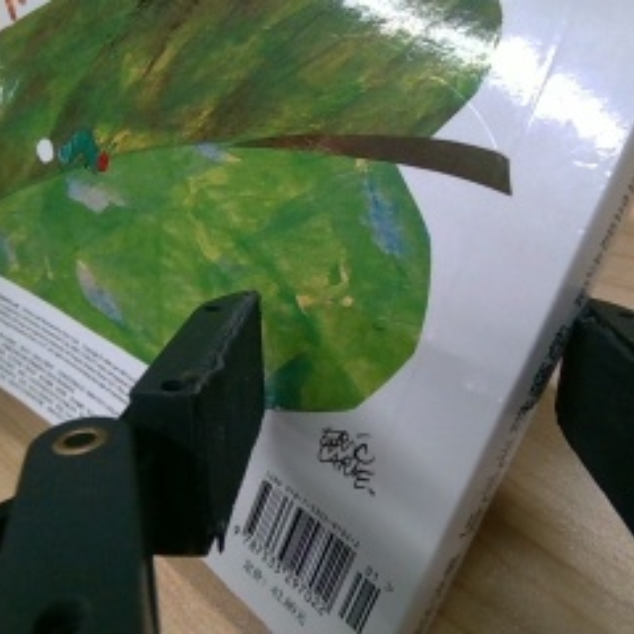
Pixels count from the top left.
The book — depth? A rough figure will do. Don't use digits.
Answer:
eighty-eight millimetres
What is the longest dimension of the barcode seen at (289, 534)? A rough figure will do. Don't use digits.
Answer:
twenty millimetres
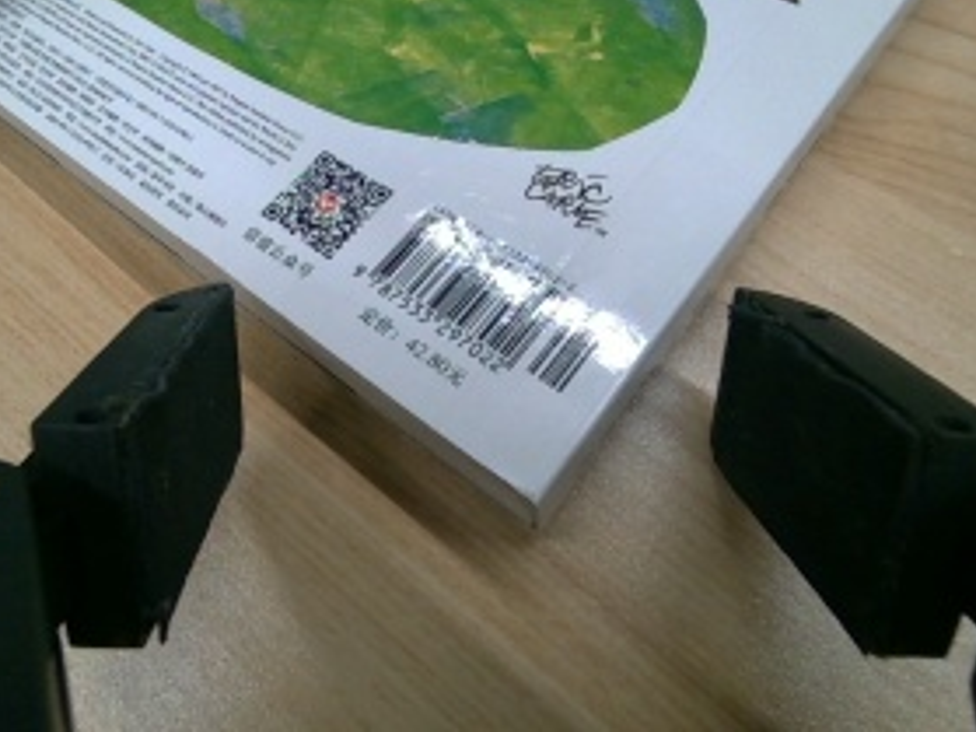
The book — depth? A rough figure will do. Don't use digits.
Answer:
one hundred five millimetres
